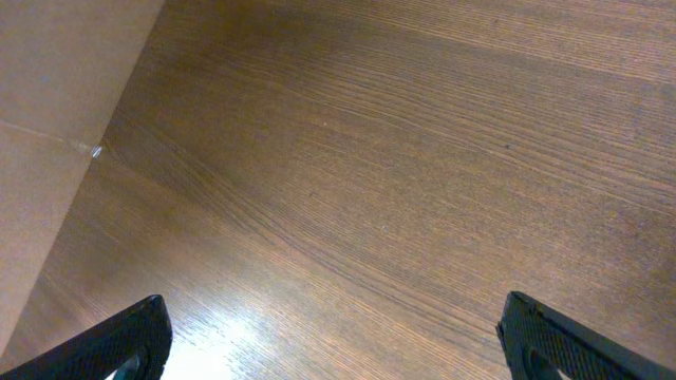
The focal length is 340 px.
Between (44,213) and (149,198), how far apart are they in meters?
0.178

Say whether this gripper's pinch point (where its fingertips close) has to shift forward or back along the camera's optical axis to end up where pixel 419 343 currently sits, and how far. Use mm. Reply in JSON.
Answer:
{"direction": "forward", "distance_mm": 219}

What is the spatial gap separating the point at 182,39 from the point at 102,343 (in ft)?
1.768

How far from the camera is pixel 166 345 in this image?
95mm

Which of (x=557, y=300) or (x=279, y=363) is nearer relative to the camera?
(x=557, y=300)

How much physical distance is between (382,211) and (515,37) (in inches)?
8.56

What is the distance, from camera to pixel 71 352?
0.064 meters

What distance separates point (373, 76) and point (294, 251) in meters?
0.213

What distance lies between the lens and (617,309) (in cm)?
26.9

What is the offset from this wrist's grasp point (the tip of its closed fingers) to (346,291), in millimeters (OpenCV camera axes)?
(9, 68, 252)

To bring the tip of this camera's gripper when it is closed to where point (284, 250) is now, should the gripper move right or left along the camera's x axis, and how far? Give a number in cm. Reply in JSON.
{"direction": "left", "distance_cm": 5.9}

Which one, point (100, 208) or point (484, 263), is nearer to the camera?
point (484, 263)

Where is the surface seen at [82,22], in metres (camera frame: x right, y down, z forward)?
(-0.347, -0.228, 0.459)

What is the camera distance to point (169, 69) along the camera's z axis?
0.503 meters

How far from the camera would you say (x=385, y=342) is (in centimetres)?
32.5

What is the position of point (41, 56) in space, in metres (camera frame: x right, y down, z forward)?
(-0.381, -0.172, 0.434)

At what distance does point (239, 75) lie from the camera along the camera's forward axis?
0.452 m

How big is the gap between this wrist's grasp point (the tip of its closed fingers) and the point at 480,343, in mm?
257

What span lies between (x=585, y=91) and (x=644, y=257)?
14.9 centimetres

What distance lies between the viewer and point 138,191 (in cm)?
47.7

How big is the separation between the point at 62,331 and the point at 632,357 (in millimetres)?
635

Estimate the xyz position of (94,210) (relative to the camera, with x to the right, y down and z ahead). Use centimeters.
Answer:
(-36.2, 2.9, 50.3)

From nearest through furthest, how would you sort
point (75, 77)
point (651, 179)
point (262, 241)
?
1. point (651, 179)
2. point (262, 241)
3. point (75, 77)

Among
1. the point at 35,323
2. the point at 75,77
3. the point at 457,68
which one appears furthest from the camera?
the point at 35,323

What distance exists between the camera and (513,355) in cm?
8.9

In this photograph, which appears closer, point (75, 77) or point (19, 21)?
point (19, 21)

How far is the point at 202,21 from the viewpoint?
498 mm
